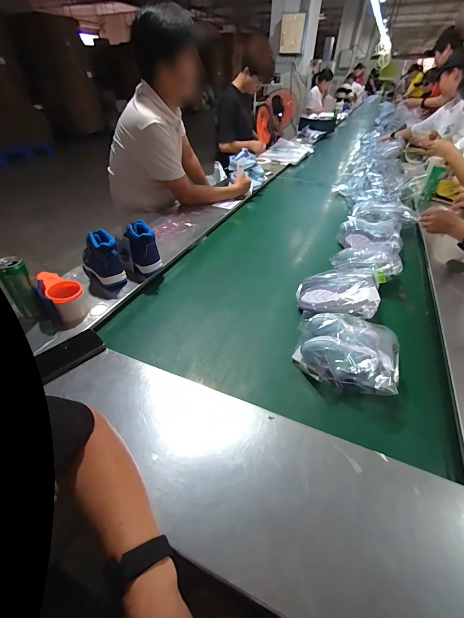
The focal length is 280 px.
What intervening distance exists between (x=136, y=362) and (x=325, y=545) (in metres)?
0.444

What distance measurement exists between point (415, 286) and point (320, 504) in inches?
29.66

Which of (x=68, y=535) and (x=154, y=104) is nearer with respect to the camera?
(x=68, y=535)

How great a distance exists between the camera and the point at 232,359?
2.089 feet

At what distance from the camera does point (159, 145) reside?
1.136 meters

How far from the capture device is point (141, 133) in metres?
1.117

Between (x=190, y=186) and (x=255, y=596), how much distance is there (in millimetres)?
1294

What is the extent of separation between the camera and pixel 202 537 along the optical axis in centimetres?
35.6

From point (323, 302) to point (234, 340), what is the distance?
25.2 centimetres

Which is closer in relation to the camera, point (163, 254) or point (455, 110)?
point (163, 254)

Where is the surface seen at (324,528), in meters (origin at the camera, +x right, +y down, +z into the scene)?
(0.126, 0.300, 0.371)

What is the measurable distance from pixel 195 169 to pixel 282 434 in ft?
5.129

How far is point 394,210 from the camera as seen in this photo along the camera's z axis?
1133 millimetres

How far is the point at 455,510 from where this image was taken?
389 mm

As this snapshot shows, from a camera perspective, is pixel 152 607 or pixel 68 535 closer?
pixel 152 607

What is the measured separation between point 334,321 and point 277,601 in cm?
47.9

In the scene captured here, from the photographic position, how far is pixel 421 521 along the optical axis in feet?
1.248

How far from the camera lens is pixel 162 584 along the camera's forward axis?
0.978ft

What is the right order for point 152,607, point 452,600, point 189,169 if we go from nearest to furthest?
1. point 152,607
2. point 452,600
3. point 189,169

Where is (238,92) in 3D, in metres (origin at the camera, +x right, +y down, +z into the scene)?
(0.045, -1.529, 2.011)

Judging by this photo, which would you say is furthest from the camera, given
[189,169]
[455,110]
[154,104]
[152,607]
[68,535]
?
[455,110]

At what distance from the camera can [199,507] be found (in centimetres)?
38.4

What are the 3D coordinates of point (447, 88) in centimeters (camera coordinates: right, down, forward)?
(143.1, -146.4, 191.9)
